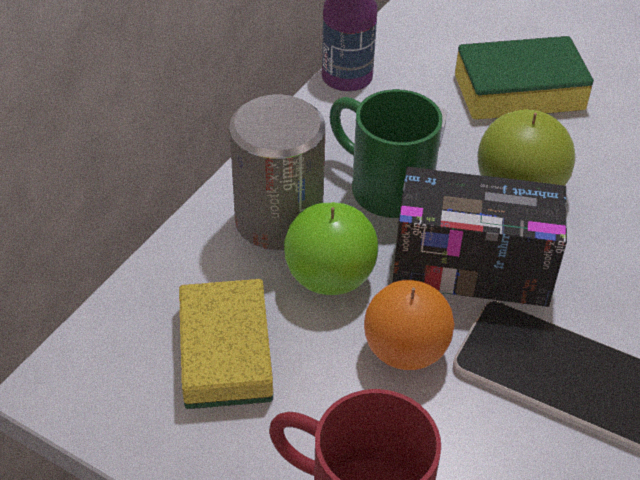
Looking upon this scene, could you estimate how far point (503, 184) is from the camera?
0.81 m

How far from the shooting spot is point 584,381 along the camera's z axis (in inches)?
30.14

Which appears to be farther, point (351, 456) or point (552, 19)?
point (552, 19)

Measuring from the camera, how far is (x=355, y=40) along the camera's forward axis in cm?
96.4

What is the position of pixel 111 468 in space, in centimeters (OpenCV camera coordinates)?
(-14.3, 15.7, 71.8)

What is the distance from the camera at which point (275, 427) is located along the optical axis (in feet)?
2.22

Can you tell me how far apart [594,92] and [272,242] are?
0.37 metres

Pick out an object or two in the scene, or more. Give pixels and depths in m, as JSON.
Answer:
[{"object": "mug", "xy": [385, 157], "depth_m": 0.842}]

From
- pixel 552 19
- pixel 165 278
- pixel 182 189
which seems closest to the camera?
pixel 165 278

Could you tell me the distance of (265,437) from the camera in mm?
737

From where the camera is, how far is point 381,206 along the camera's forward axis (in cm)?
88.2

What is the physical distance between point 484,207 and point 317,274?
13.6 cm

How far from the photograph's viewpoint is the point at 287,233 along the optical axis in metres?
0.81

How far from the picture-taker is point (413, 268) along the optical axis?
2.676 ft

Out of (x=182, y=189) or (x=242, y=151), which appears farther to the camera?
(x=182, y=189)

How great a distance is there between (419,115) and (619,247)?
0.20 meters

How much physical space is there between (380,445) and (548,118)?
1.067 ft

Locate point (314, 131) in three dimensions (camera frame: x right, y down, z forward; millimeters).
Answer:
(-4, -83, 797)
